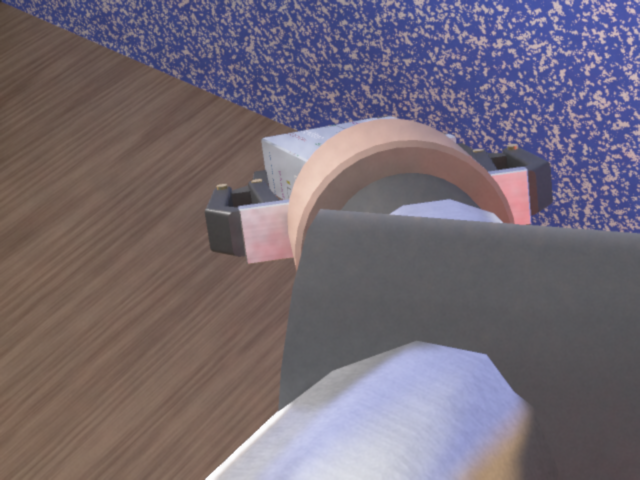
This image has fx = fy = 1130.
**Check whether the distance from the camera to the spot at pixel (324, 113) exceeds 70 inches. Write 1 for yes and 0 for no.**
0

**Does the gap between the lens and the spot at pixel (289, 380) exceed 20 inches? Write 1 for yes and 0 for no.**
0

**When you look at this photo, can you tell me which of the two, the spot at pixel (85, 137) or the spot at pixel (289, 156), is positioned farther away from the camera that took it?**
spot at pixel (85, 137)

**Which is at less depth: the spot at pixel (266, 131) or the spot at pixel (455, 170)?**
spot at pixel (455, 170)

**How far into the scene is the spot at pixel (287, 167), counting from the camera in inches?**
20.7

